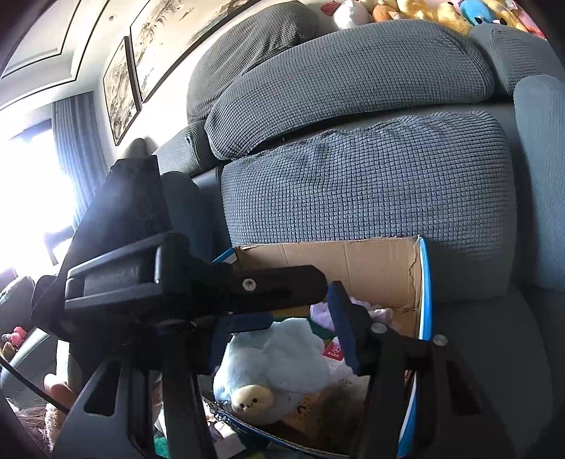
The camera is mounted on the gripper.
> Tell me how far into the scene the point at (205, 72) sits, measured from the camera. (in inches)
I'd estimate 21.6 inches.
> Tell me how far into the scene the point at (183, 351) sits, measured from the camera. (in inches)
I'd estimate 2.4 inches.
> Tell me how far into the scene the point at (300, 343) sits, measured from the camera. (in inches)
I'd estimate 5.9 inches.
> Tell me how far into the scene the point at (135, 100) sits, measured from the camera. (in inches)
I'd estimate 38.0 inches.
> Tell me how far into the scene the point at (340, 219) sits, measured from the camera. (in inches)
I'd estimate 11.1 inches.
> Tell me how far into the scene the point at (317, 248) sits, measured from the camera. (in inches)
I'd estimate 12.1 inches.
